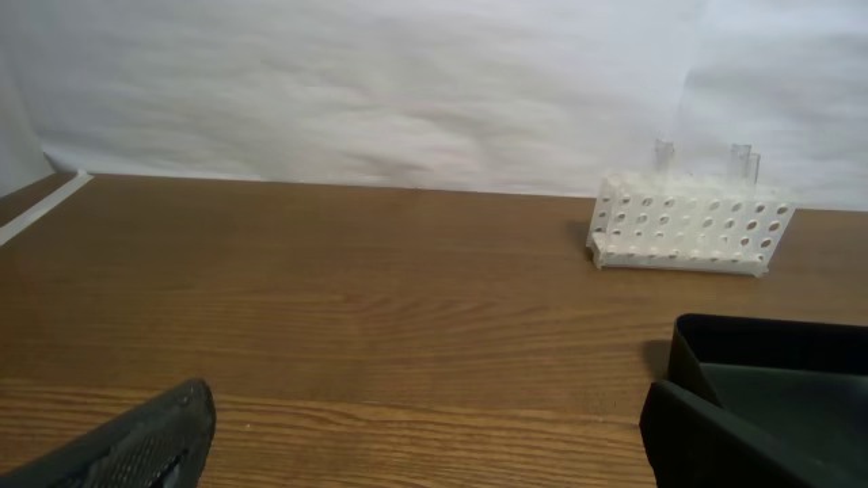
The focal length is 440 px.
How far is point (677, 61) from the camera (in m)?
0.538
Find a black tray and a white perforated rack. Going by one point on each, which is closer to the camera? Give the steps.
Black tray: at (742, 429), depth ≈ 7.3 cm
White perforated rack: at (676, 222), depth ≈ 44.3 cm
Depths: 7.3 < 44.3
Closer to the camera: black tray
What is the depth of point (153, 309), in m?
0.387
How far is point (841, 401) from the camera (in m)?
0.317
